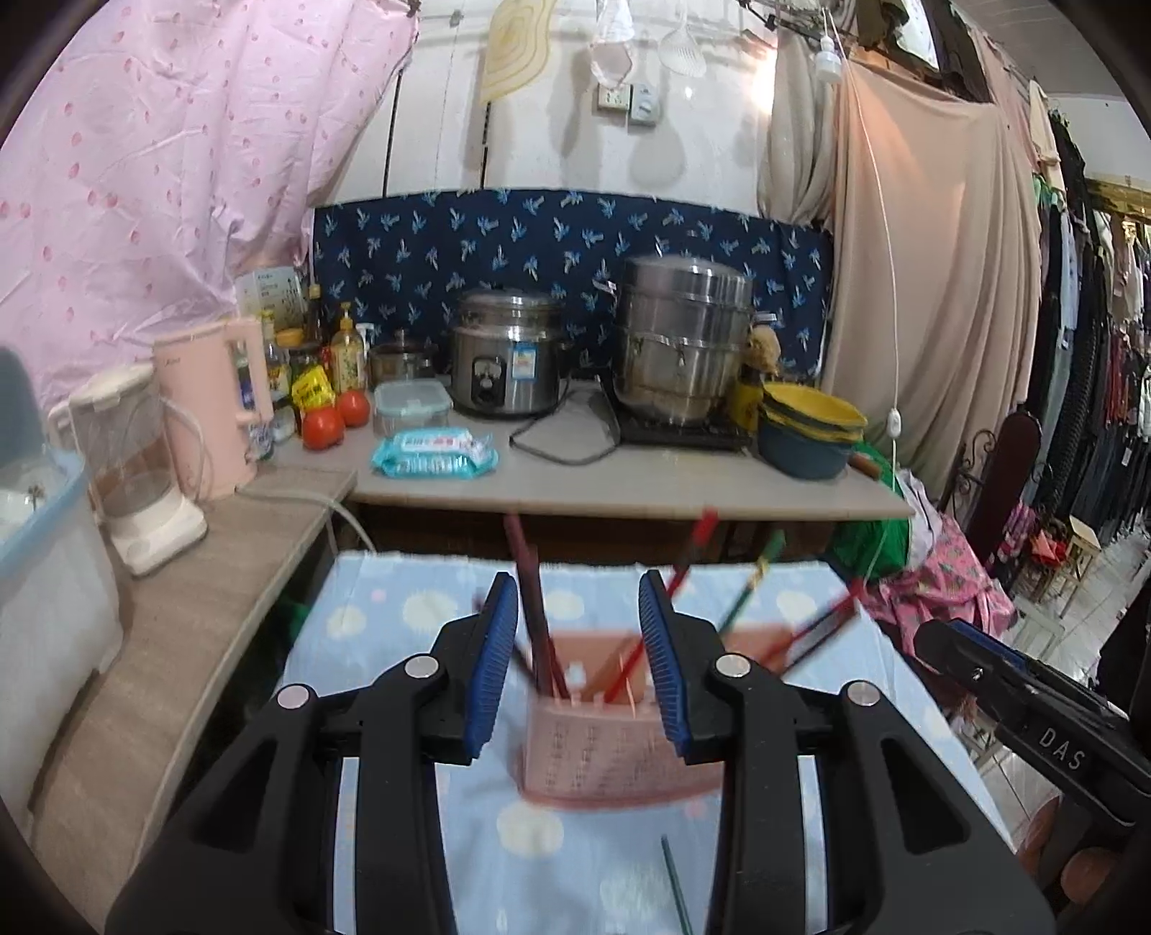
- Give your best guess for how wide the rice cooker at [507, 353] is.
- Maybe 22.3 centimeters.
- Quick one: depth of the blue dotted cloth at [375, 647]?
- Depth: 37.5 centimeters.
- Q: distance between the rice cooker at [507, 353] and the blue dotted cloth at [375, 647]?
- 61.7 centimeters
